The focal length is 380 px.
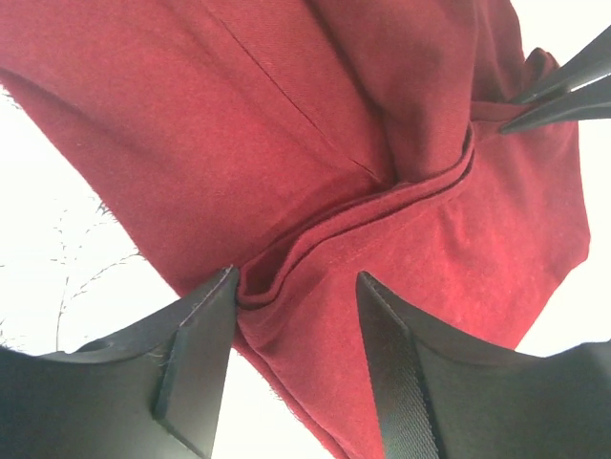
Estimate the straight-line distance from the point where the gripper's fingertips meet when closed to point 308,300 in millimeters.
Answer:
23

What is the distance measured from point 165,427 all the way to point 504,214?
236 millimetres

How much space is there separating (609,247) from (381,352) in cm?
39.7

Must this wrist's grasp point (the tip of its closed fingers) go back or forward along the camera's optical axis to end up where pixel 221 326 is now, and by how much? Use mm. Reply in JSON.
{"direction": "back", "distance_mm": 30}

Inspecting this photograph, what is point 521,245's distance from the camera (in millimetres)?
254

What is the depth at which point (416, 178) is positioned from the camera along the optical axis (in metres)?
0.17

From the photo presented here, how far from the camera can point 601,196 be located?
0.34m

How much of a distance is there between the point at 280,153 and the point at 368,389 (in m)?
0.13

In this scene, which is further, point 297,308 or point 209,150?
point 297,308

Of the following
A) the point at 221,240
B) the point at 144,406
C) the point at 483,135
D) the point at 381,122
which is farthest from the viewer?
the point at 483,135

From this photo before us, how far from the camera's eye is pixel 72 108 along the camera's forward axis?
11.4 centimetres

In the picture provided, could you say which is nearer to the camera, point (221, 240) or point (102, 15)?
point (102, 15)

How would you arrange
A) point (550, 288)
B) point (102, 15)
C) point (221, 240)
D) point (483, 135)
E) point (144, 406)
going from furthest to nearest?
point (550, 288) > point (483, 135) > point (221, 240) > point (102, 15) > point (144, 406)

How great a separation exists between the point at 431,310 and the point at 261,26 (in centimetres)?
17.1

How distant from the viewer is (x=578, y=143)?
0.27 meters

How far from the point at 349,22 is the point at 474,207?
5.28 inches

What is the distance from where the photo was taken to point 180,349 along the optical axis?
0.08 meters

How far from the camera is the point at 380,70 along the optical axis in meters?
0.15

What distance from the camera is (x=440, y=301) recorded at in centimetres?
21.9

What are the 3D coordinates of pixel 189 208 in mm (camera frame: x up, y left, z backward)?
(9, 40, -137)

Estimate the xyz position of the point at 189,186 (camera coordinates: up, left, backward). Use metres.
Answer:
(0.017, 0.039, -0.135)

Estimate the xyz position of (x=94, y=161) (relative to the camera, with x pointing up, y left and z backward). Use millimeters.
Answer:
(24, 67, -122)

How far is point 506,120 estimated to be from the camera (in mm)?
200

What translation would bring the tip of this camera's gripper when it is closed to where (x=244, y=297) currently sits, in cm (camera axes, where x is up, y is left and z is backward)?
(-0.8, 2.0, 0.1)

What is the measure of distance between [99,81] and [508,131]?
0.19 metres

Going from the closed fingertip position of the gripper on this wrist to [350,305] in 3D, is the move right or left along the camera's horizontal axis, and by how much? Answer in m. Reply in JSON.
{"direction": "right", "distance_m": 0.027}
